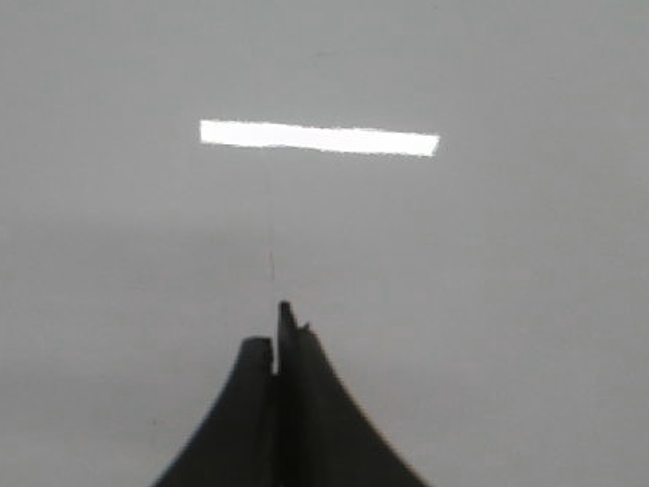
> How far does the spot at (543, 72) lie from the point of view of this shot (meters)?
Approximately 0.330 meters
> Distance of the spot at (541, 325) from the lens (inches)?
Approximately 13.3 inches
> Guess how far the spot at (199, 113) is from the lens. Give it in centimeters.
Approximately 31.5 centimeters
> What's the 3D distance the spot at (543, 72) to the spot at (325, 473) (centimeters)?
Approximately 28.9 centimeters
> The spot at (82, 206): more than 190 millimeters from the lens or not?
Yes
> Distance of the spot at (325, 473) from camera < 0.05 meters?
No
